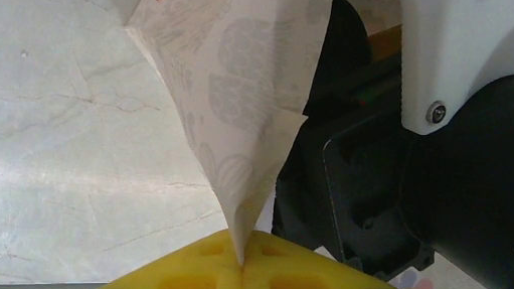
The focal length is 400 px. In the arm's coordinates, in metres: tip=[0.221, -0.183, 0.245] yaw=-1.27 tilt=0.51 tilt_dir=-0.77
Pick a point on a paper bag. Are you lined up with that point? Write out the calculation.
Paper bag: pixel (244, 61)
Spot straight below the gripper: (103, 92)
Offset right in the image ≈ 0.001 m
Offset up in the image ≈ 0.046 m
Image right, in the arm's axes = (cos(yaw), sin(yaw)) = (cos(-1.27), sin(-1.27)) = (0.296, -0.955)
Image up, in the arm's axes = (-sin(yaw), cos(yaw)) = (0.955, 0.296)
Move = offset right · image right + offset up · image up = 0.001 · (0.296, -0.955) + 0.046 · (0.955, 0.296) = (0.044, 0.013) m
Goal = tip + move = (0.221, -0.183) + (0.044, 0.013) = (0.265, -0.170) m
Distance to move = √(0.044² + 0.013²) = 0.046 m
Lined up (within 0.02 m)? 0.046 ≥ 0.02, so no
